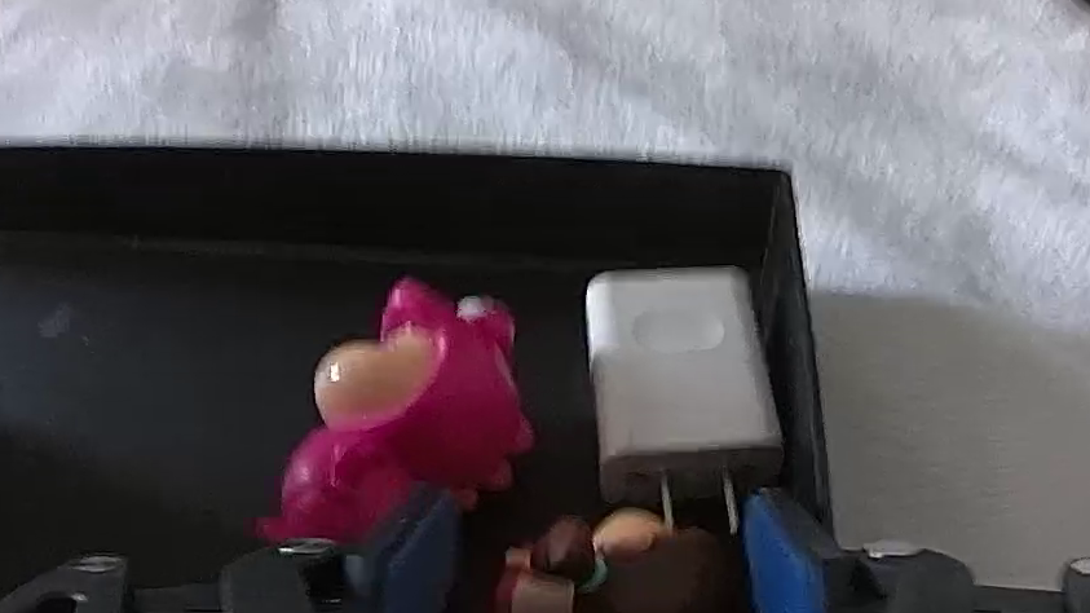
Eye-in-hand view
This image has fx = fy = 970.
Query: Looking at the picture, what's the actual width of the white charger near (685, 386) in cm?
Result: About 3.3 centimetres across.
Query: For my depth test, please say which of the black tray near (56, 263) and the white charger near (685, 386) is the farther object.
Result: I think the black tray.
